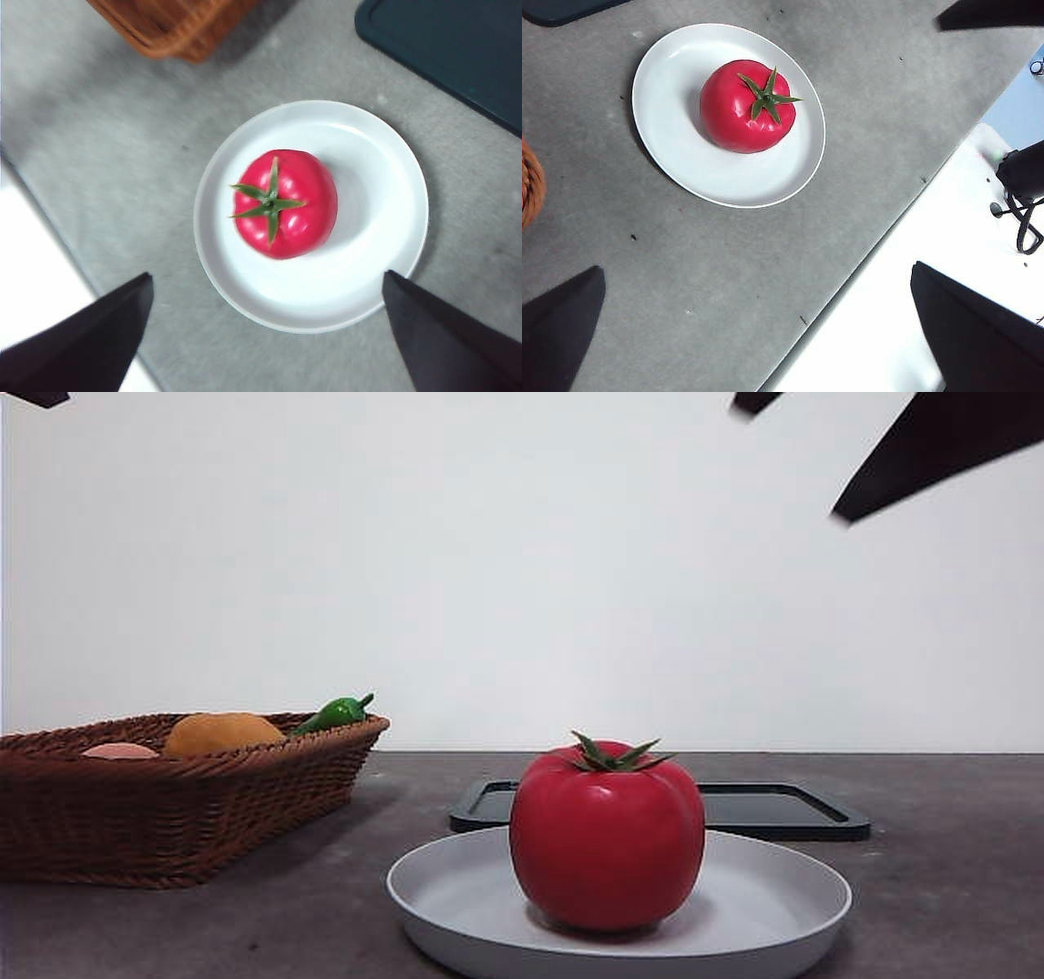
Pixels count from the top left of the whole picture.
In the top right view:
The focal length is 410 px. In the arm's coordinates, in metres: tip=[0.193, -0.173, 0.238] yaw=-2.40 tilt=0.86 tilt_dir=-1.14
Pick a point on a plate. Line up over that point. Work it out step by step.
Plate: at (675, 138)
Going straight down, the gripper lands at: (662, 337)
Error right in the image ≈ -0.008 m, after correcting for the viewing angle (in raw pixels, the point is right of the landing spot)
Error up in the image ≈ 0.162 m
Image right, in the arm's axes = (cos(yaw), sin(yaw)) = (cos(-2.40), sin(-2.40)) = (-0.737, -0.675)
Image up, in the arm's axes = (-sin(yaw), cos(yaw)) = (0.675, -0.737)
Move = error right × image right + error up × image up = -0.008 × (-0.737, -0.675) + 0.162 × (0.675, -0.737) = (0.115, -0.114) m
New position = tip + move = (0.193, -0.173) + (0.115, -0.114) = (0.308, -0.287) m
Distance to move = √(0.115² + (-0.114)²) = 0.162 m
Lined up to begin with (within 0.02 m)? 0.162 ≥ 0.02, so no
